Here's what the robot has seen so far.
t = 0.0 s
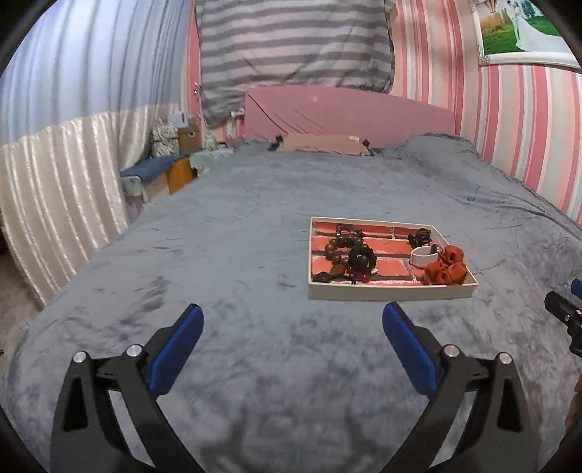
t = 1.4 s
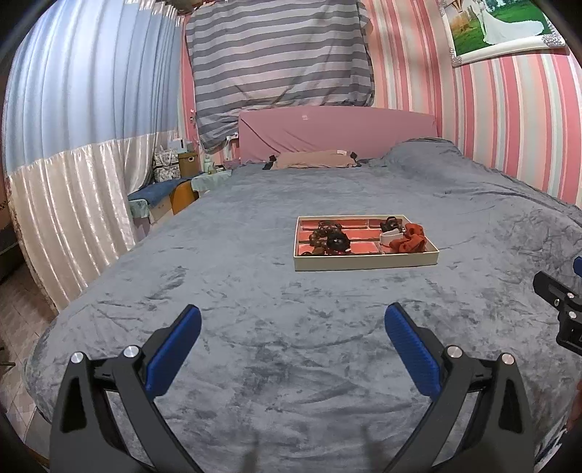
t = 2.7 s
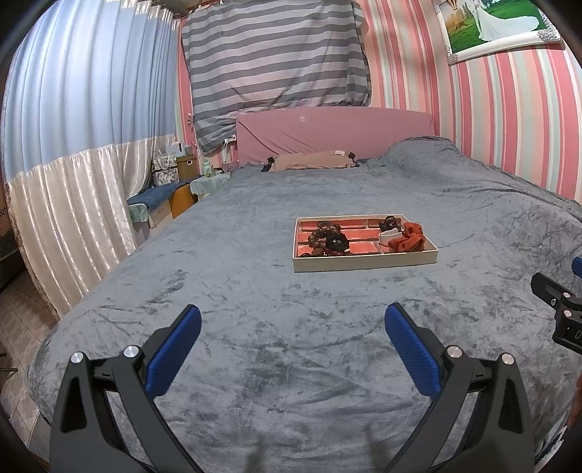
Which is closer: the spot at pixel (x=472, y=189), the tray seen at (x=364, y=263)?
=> The tray seen at (x=364, y=263).
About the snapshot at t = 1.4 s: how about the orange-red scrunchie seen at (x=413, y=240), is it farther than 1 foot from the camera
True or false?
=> True.
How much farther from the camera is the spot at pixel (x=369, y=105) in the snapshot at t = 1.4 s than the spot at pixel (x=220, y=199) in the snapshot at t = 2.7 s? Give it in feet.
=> 2.5 feet.
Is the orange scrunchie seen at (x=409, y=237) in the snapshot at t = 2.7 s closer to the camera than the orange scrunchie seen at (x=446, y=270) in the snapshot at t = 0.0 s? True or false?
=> False.
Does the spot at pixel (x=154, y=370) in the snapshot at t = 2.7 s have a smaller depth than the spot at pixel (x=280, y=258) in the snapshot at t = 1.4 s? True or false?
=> True.
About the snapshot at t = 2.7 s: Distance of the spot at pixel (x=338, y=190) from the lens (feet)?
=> 3.5 feet.
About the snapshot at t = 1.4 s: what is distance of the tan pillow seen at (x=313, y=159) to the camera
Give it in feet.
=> 6.0 feet.
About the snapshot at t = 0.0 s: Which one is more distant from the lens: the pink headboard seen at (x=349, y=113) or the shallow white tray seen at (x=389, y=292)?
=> The pink headboard.
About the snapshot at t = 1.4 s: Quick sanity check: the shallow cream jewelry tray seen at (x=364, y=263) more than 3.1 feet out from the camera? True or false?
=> False.
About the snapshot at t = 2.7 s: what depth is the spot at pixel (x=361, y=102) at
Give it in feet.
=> 6.0 feet.
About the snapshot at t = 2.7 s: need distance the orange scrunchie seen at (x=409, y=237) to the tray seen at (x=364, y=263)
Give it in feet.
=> 0.4 feet.
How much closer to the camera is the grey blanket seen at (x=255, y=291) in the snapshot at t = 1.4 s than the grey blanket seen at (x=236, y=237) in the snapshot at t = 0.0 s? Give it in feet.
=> 0.3 feet.
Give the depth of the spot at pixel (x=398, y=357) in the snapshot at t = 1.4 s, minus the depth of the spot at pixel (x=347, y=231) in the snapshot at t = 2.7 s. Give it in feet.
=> -1.3 feet.
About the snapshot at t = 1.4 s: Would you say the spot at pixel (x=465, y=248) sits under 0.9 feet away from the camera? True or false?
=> False.
